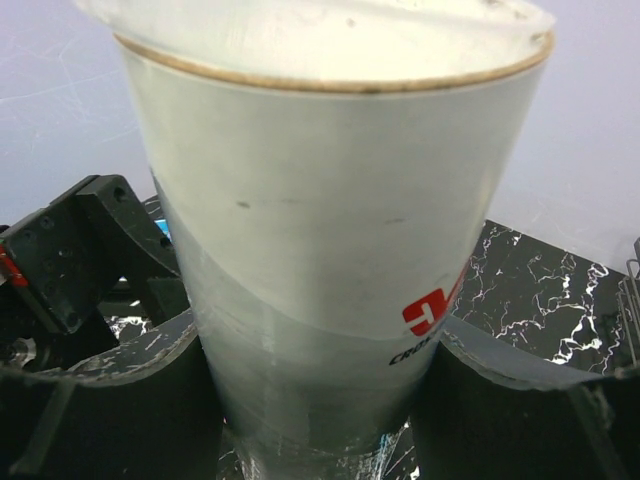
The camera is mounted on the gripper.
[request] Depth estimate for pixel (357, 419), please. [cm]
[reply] It's about 8.6 centimeters away.
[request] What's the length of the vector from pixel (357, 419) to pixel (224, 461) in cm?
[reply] About 37.0 centimeters.
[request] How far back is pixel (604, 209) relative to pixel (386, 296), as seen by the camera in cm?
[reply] Pixel (604, 209) is 53.8 centimeters farther back.
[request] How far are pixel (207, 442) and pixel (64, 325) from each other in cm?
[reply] Roughly 10.2 centimeters.
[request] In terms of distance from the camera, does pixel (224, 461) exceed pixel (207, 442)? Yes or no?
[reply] yes
